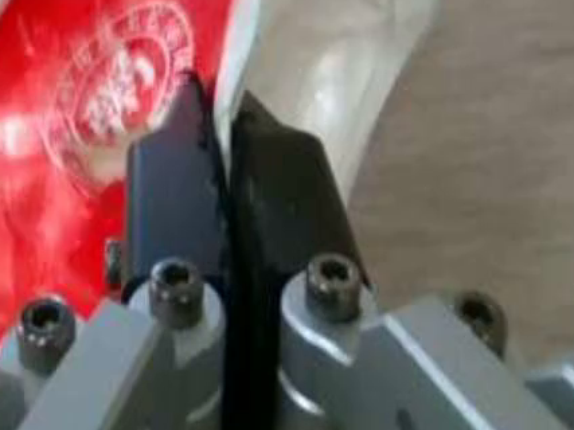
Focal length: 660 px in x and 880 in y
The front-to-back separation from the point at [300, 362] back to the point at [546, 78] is 0.101 meters.
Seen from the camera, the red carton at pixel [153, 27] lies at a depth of 0.152 meters.
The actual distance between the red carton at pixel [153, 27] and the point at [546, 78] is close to 0.109 meters.
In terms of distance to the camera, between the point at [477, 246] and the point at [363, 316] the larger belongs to the point at [477, 246].
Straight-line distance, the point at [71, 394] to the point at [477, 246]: 0.123 meters.
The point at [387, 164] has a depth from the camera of 0.191 meters.
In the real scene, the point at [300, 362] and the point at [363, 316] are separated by 0.010 meters, point to point.
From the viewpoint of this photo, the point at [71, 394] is 0.071 meters away.
